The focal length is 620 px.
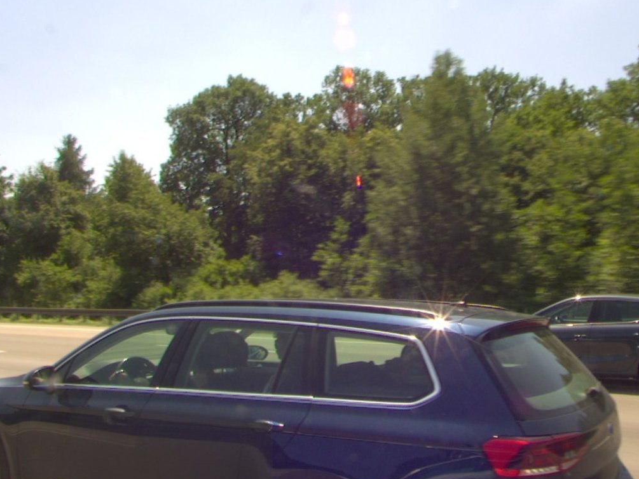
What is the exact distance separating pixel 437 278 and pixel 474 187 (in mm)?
4781

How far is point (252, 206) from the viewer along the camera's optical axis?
4513 centimetres

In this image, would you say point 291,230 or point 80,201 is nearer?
point 291,230

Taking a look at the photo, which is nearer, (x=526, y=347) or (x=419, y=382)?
(x=526, y=347)

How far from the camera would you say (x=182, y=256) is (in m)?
41.5

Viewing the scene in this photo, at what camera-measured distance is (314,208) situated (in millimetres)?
45701

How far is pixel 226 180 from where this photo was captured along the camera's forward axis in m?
53.2

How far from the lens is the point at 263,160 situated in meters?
44.6

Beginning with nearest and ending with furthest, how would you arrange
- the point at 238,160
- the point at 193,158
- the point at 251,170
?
1. the point at 251,170
2. the point at 238,160
3. the point at 193,158

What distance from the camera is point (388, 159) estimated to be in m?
27.7

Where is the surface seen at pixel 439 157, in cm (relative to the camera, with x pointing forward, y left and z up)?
(2490, -481, 311)

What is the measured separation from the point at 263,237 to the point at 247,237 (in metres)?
4.23

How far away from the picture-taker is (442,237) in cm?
2839

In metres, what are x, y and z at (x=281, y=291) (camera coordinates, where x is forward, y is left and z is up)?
(31.34, 1.83, -2.50)

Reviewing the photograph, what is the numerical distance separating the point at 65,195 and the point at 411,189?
33594mm

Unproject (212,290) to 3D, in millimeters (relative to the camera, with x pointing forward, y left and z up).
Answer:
(37063, 6220, -2871)

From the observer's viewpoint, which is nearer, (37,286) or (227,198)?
(37,286)

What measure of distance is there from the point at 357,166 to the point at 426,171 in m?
19.0

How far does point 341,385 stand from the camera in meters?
2.88

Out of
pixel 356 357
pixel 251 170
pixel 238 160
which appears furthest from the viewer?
pixel 238 160

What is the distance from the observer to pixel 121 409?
11.3 ft

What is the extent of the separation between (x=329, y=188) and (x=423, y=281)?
21.8 metres

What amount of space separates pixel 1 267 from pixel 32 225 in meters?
3.81
